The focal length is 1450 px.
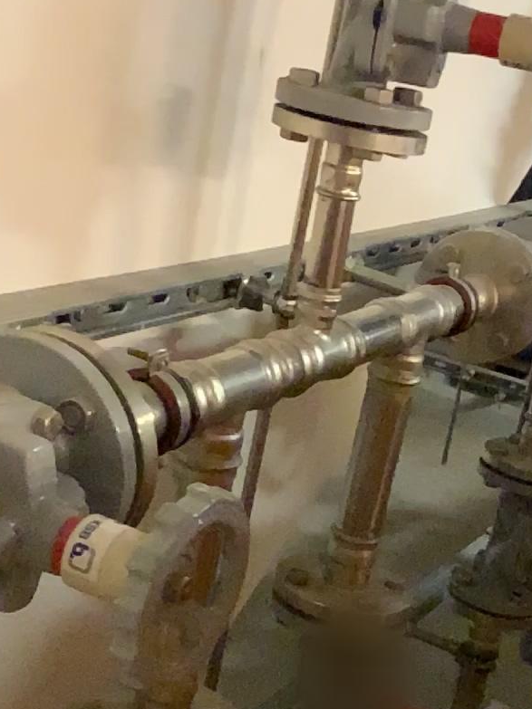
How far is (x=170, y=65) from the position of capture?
4.55 feet

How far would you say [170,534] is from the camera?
849mm

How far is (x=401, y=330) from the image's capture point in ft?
4.95

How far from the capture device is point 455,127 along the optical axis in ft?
7.06

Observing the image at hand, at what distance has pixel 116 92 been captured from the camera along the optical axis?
1.32 m

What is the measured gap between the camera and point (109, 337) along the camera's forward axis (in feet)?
3.98

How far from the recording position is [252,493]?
169cm

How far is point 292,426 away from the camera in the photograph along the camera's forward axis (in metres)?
1.88

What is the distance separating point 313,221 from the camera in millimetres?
1573
